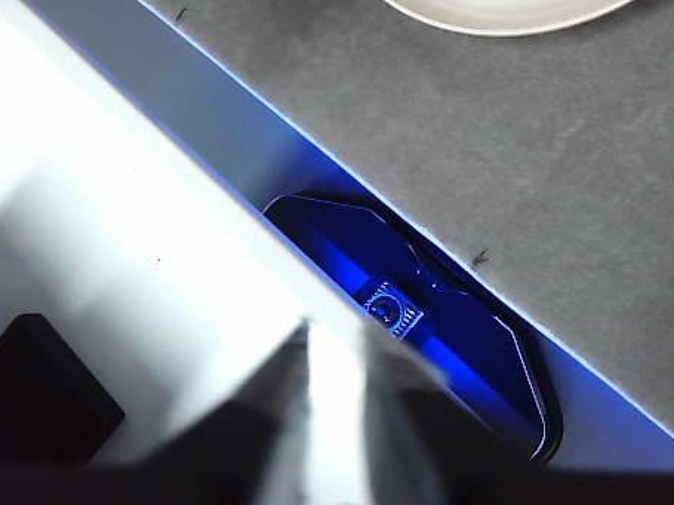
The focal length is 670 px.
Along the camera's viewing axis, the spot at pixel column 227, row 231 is 354 millimetres out.
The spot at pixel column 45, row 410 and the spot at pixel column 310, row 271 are 173 millimetres apart.
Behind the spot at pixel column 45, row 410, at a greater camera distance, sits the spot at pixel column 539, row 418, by 498 millimetres.
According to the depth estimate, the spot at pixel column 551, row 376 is 971 millimetres from the camera.
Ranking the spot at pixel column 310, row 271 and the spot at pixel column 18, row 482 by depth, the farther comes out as the spot at pixel column 310, row 271.
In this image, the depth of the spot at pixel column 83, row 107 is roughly 393 millimetres.
